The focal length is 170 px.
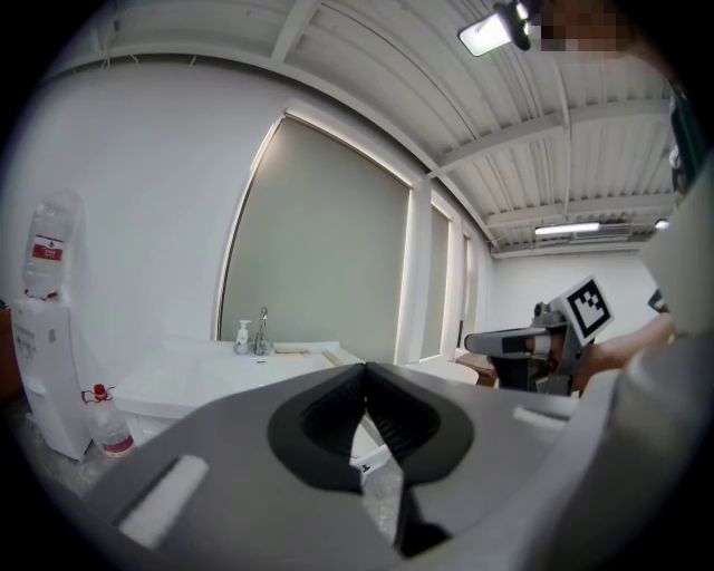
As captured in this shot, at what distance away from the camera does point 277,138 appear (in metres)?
0.957

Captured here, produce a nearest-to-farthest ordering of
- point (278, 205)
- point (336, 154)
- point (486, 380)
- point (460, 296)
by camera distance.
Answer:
1. point (278, 205)
2. point (336, 154)
3. point (486, 380)
4. point (460, 296)

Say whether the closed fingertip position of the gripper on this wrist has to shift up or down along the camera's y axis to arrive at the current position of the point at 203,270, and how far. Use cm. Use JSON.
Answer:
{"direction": "up", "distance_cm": 12.7}

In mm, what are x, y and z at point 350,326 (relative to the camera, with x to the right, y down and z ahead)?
(-70, 334, 1353)

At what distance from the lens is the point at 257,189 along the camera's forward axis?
3.011 feet

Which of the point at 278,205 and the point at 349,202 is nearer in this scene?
the point at 278,205

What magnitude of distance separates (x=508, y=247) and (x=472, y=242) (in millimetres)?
1500

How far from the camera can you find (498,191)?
6.381 feet

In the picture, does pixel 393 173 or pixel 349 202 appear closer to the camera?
pixel 349 202

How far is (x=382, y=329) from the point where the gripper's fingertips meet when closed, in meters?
1.520

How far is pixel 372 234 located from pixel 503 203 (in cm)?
258.8

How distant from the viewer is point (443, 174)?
168.5 centimetres

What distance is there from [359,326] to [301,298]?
560 mm

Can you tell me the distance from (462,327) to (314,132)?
3.407m

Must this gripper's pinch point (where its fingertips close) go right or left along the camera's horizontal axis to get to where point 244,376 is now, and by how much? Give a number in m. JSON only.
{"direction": "left", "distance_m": 0.547}

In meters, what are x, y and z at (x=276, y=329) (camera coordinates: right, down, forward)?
(-0.536, 0.284, 1.002)

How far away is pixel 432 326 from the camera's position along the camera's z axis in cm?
212.3

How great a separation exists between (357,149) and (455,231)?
6.281 ft

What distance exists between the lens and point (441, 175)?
1.715 m

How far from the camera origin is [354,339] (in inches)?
54.11

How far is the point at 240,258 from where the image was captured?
0.879 meters

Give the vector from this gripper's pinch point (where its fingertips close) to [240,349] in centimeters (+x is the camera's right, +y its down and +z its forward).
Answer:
(-57.6, 25.3, 56.8)

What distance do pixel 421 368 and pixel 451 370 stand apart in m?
0.317

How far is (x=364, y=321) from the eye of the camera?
4.715 ft

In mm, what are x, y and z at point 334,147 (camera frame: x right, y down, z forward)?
(-224, -1223, 1238)

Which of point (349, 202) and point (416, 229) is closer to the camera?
point (349, 202)

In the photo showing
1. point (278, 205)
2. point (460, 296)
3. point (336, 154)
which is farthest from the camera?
point (460, 296)
